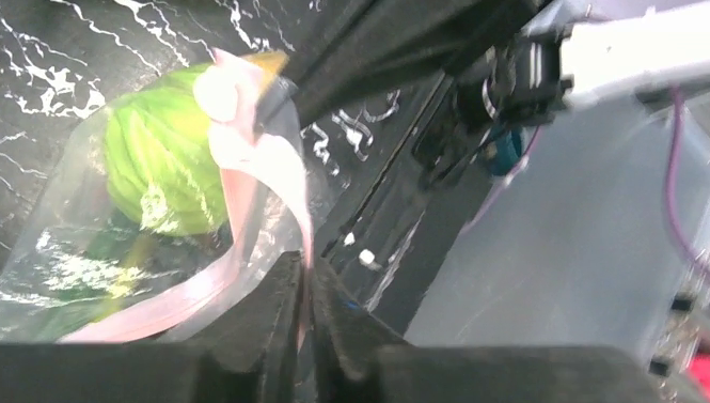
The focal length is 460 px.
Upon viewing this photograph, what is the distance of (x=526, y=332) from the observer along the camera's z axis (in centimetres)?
60.7

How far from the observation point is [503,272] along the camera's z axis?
595 mm

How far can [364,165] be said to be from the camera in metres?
0.514

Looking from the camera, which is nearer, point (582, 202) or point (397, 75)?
point (397, 75)

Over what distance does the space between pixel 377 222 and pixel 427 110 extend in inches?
5.90

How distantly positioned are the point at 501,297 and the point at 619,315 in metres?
0.227

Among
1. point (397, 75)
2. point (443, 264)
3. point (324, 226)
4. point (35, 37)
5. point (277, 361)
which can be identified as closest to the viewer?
point (277, 361)

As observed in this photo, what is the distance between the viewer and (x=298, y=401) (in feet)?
1.493

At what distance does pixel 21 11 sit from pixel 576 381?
482 mm

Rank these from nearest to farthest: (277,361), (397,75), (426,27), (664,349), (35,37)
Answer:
(277,361) < (426,27) < (397,75) < (35,37) < (664,349)

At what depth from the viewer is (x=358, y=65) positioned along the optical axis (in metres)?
0.140

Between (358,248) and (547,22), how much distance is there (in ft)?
1.384

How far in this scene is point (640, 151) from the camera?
0.742 metres

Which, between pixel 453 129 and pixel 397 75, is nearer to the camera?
pixel 397 75

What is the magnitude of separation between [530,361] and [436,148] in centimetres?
53.0

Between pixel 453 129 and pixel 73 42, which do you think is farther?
pixel 453 129

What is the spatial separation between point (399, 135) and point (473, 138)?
0.097 meters

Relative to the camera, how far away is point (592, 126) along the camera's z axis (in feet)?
2.276

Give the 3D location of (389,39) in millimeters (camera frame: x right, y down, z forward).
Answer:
(10, -47, 137)

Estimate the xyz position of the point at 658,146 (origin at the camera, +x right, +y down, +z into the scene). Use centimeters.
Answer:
(47.0, -8.5, 76.3)

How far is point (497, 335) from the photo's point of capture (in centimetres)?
58.3

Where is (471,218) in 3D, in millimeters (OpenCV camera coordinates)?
(140, 21, 577)

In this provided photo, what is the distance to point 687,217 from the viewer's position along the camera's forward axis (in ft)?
2.569
